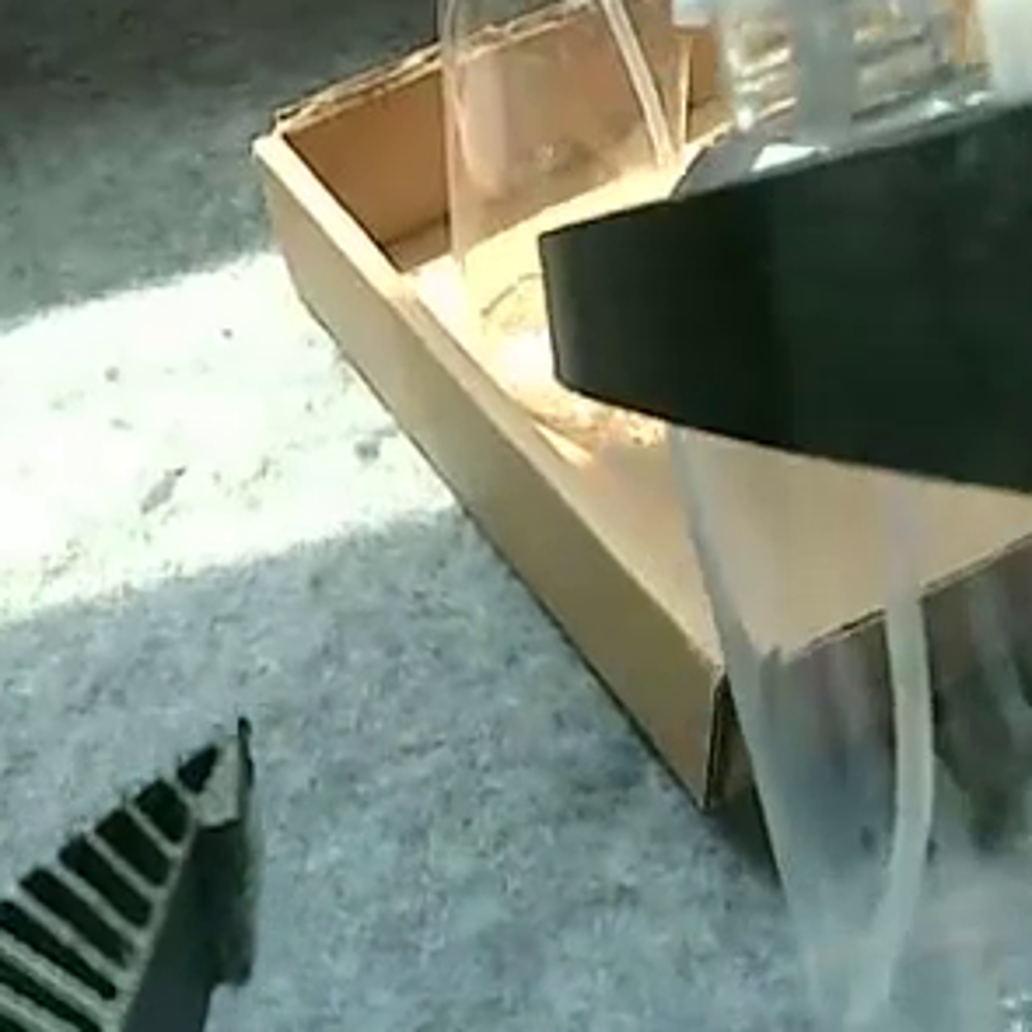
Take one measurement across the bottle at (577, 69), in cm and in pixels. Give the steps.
True span ≈ 4.0 cm
Endpoints: (446, 69), (687, 69)
Span in the image = 687 − 446 = 241 px
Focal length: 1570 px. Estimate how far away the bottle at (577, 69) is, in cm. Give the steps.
Depth = focal length × true span / span in the image = 1570 × 4.0 / 241 = 26.1 cm
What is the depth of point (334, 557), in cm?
29.6
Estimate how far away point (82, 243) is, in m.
0.362
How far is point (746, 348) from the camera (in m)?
0.111
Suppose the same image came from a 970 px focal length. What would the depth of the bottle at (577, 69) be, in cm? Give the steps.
Depth = focal length × true span / span in the image = 970 × 4.0 / 241 = 16.1 cm
